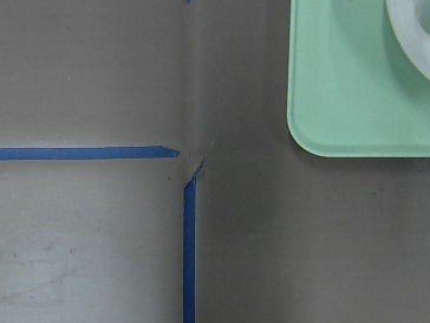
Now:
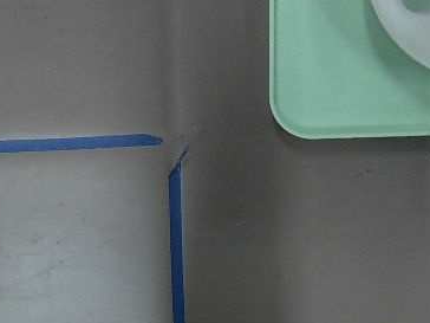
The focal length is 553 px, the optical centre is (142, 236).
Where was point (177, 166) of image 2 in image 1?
[193, 179]
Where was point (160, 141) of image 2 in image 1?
[176, 153]
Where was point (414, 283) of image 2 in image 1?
[422, 302]
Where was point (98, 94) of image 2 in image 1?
[117, 105]
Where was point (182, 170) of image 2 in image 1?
[197, 183]
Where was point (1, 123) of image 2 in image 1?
[20, 131]
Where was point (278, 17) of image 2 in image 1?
[298, 35]
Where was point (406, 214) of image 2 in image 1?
[417, 234]
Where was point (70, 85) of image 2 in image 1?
[89, 96]
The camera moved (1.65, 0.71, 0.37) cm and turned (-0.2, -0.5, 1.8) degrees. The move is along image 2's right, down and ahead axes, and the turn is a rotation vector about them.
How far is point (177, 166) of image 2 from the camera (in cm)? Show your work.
Match in image 1: (193, 179)
Lens distortion: small
With the camera's turn undone = (193, 179) rotated by (0.2, 0.5, -1.8) degrees = (196, 175)
Parallax in x = 196 - 177 = 19 px
Pixels from centre = 196 - 142 = 54 px
Depth = (focal length * move right - pixels from centre * move ahead) / parallax = (553 * 1.65 - 54 * 0.37) / 19 = (912.45 - 19.98) / 19 = 892.47 / 19 = 47.0 cm
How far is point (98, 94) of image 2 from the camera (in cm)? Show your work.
Match in image 1: (117, 105)
Lens distortion: small
With the camera's turn undone = (117, 105) rotated by (0.2, 0.5, -1.8) degrees = (118, 104)
Parallax in x = 118 - 98 = 20 px
Pixels from centre = 118 - 142 = -24 px
Depth = (focal length * move right - pixels from centre * move ahead) / parallax = (553 * 1.65 - (-24) * 0.37) / 20 = (912.45 - (-8.88)) / 20 = 921.33 / 20 = 46.1 cm
